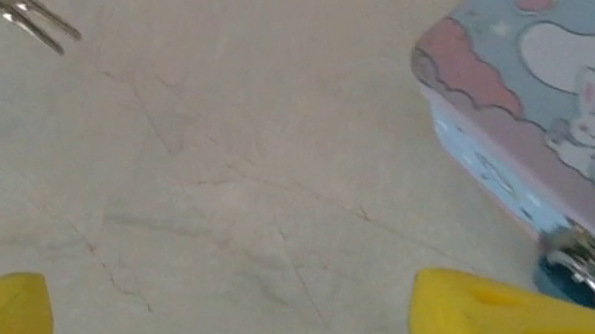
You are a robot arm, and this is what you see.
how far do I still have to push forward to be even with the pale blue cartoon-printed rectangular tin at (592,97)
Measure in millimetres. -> 92 mm in the pointing direction.
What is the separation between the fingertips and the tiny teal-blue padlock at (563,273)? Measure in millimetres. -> 160 mm from the fingertips.
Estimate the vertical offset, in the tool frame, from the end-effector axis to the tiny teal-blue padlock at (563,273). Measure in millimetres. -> The TCP, moving up or down in the gripper frame to center on the tiny teal-blue padlock at (563,273), needs to go 73 mm down.
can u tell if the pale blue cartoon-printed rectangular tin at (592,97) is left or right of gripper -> Right for the pale blue cartoon-printed rectangular tin at (592,97).
